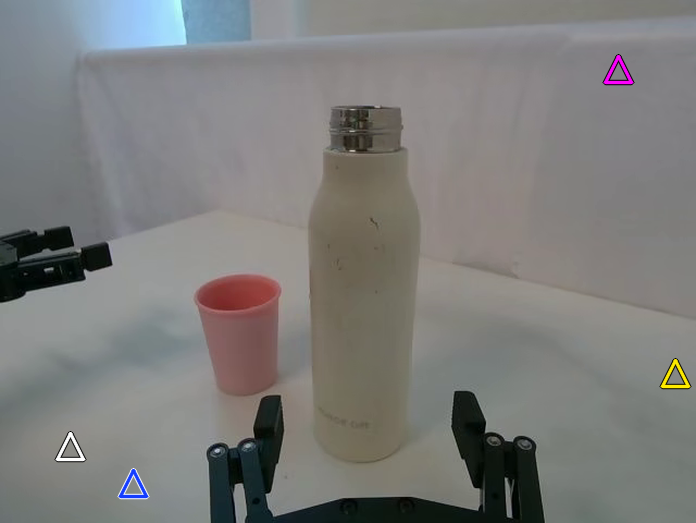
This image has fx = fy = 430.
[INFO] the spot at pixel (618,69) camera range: 42.5 cm
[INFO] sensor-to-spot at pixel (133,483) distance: 27.1 cm
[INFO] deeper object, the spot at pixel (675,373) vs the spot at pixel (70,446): the spot at pixel (675,373)
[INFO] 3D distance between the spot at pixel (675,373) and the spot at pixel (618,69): 29.8 cm
